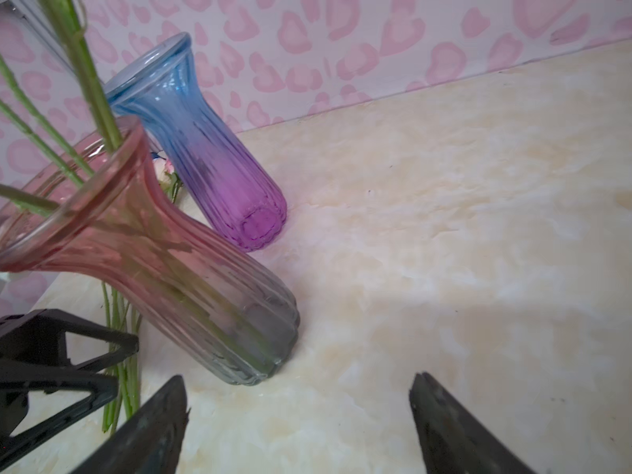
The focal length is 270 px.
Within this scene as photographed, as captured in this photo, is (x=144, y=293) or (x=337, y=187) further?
(x=337, y=187)

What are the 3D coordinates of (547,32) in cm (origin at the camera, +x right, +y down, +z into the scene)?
(31.8, -26.4, 39.1)

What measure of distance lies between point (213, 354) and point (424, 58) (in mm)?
504

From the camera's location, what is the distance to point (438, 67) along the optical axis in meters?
0.45

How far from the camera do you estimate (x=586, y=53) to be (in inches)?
14.27

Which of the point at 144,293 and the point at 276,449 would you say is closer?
the point at 144,293

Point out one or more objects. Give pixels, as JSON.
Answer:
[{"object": "blue-to-purple ribbed glass vase", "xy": [208, 156]}]

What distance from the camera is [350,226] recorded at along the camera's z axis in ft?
1.09

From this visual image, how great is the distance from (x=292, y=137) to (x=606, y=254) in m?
0.44

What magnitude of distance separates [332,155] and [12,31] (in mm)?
738

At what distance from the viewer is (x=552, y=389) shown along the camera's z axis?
7.43 inches

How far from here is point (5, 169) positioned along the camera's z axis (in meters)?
0.52

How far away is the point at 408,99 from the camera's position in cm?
44.4

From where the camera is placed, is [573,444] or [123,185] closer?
[123,185]

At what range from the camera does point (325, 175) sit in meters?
0.41

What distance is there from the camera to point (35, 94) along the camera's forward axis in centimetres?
55.7

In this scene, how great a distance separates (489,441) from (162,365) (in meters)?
0.34

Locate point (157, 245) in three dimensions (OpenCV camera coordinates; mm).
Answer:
(-91, 5, 146)
